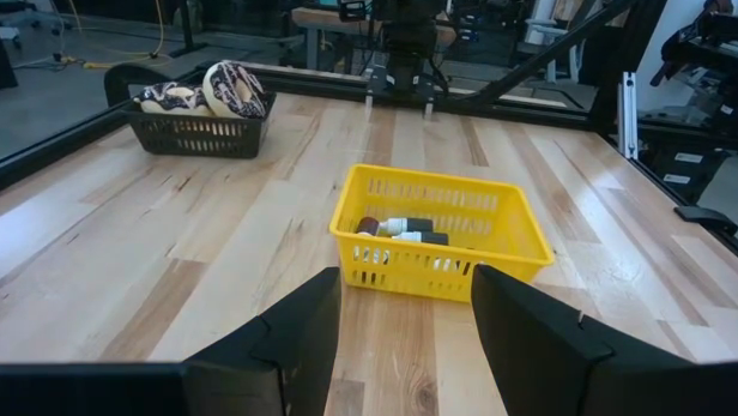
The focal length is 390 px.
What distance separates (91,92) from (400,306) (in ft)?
12.65

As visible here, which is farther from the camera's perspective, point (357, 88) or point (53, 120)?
point (53, 120)

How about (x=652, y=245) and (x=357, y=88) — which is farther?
(x=357, y=88)

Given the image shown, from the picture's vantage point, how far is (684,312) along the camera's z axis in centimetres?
31.1

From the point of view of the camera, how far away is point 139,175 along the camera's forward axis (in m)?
0.42

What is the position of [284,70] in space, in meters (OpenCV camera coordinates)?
(-0.181, -0.296, 0.838)

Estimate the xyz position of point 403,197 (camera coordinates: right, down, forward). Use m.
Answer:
(0.033, -0.010, 0.374)

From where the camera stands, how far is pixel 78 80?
344.0 cm

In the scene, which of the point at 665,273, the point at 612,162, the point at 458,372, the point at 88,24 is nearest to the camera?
the point at 458,372

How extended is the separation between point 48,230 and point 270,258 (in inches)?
7.39

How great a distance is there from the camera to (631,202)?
18.60 inches

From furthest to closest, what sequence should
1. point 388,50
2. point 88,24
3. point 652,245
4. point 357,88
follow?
point 88,24 > point 357,88 > point 388,50 > point 652,245

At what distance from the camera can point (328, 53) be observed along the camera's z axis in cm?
226.5

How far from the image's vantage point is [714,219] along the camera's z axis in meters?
0.43

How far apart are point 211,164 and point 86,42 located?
522.9 cm

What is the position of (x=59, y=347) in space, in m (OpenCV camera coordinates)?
(-0.189, 0.085, 0.237)

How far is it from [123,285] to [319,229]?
16.0cm

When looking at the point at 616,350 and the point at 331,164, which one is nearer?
the point at 616,350

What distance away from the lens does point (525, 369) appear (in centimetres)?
7.7

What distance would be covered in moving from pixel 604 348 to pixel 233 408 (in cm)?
5.6

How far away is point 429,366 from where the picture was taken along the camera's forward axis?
0.817ft

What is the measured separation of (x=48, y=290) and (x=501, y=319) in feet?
1.04

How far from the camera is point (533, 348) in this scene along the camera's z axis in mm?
73
